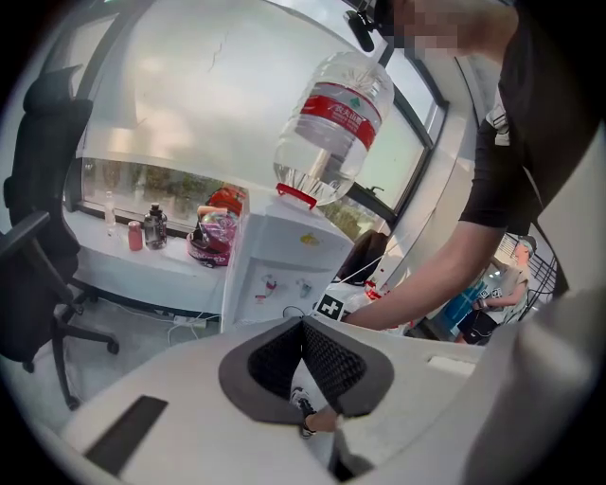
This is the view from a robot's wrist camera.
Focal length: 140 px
- deeper of the point at <246, 220> and the point at <193, 277>: the point at <193, 277>
- dist the point at <359, 269> to the point at <432, 233>: 71 cm
- the point at <432, 233> distance from viewpoint: 96 cm
